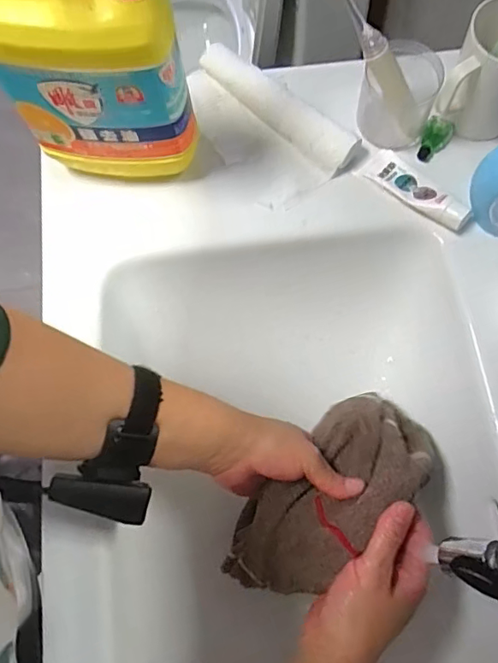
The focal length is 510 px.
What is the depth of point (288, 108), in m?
0.497
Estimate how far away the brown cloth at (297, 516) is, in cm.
45.1
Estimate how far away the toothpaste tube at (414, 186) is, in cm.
50.2
